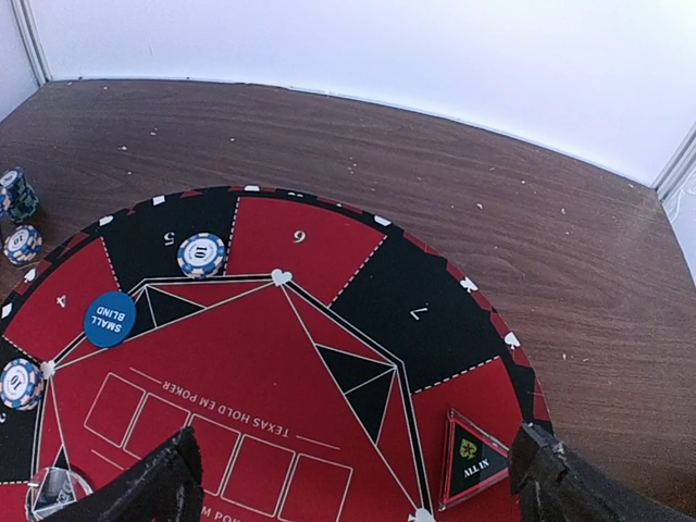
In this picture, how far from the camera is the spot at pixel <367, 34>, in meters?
About 0.419 m.
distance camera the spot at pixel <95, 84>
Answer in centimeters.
Close to 47.3 cm.
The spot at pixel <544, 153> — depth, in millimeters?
Roughly 446 mm from the viewpoint.
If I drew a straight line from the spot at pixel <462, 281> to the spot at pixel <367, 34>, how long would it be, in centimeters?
Best guess: 34.0 cm.
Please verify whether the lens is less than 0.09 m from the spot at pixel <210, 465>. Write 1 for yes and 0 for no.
0
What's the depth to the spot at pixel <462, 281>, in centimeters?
Somewhere near 30.0 cm.
